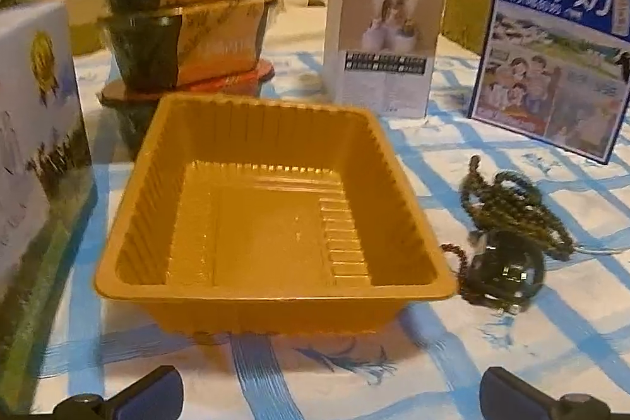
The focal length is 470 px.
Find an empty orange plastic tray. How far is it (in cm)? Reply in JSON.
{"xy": [275, 222], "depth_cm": 40.4}
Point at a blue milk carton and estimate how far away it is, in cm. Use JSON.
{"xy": [559, 51], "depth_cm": 54.3}
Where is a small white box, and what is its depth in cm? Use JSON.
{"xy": [382, 45], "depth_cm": 55.9}
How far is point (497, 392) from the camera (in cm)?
12.1
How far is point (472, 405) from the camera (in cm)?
27.5
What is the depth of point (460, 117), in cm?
65.4
